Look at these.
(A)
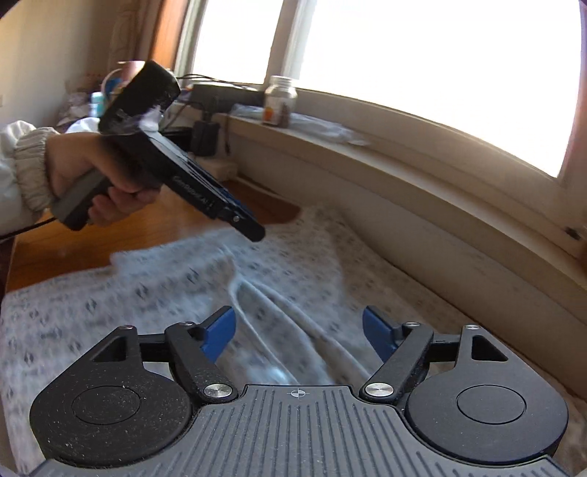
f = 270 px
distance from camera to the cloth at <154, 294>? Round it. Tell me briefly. Looks like 20 cm.
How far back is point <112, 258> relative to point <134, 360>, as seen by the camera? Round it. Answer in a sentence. Point <112, 258> is farther by 16 cm.
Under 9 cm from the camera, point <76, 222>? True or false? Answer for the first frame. false
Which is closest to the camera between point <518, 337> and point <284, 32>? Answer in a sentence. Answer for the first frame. Point <518, 337> is nearer the lens.
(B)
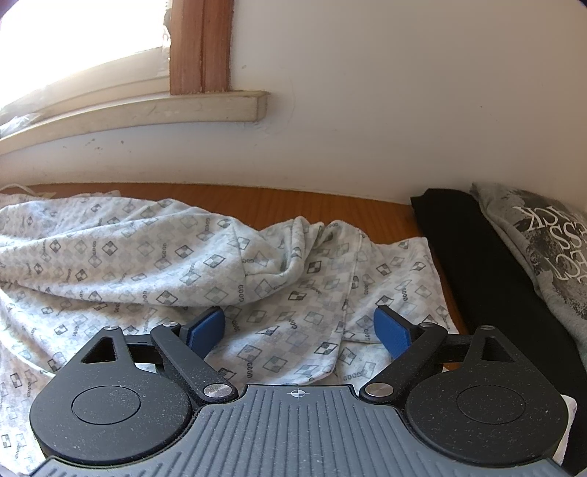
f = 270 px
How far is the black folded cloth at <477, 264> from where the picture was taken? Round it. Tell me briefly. Maybe 20 cm.
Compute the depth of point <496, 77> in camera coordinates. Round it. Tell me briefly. About 21 cm from the camera.
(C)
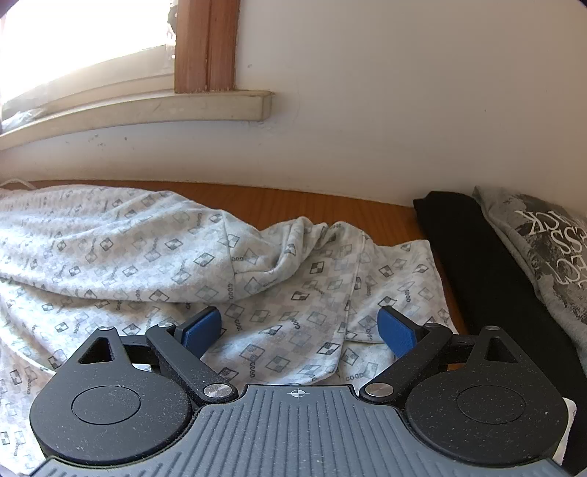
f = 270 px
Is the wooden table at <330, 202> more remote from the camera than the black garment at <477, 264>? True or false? true
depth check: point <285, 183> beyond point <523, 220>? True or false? true
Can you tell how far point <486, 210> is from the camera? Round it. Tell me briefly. Estimated at 25 cm.
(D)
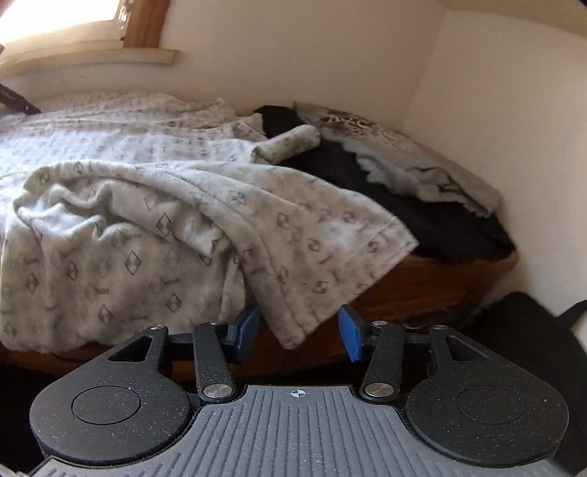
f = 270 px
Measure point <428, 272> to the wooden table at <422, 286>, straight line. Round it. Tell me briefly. Just about 2 cm.
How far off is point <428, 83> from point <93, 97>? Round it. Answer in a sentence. My estimate is 71 cm.
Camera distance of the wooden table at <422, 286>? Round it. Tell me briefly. Roughly 28 cm.
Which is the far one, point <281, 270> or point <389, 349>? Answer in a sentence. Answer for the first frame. Point <281, 270> is deeper.
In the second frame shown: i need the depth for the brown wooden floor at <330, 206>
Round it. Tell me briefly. Estimated at 30 cm.
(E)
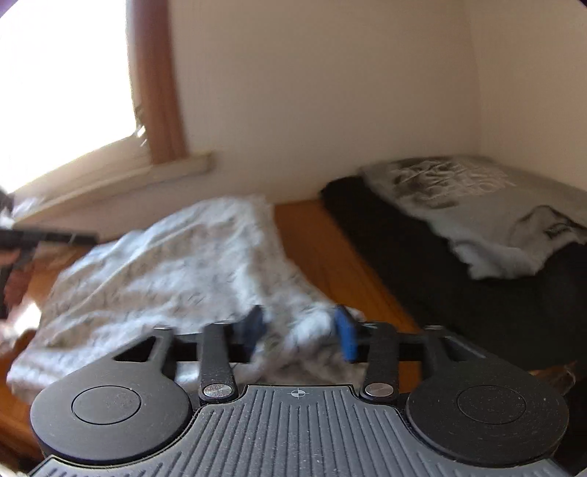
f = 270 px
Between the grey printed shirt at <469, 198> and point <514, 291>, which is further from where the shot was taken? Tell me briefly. the grey printed shirt at <469, 198>
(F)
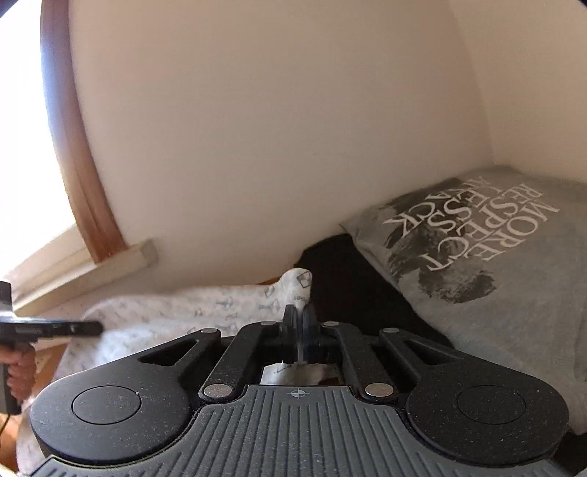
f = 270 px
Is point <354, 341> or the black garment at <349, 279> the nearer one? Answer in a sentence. Pretty sure it's point <354, 341>.
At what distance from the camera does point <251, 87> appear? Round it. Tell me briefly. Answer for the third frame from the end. Roughly 46 cm.
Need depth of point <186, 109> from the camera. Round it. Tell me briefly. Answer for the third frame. 27 cm from the camera.
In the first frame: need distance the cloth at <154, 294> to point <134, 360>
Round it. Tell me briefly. 15 cm
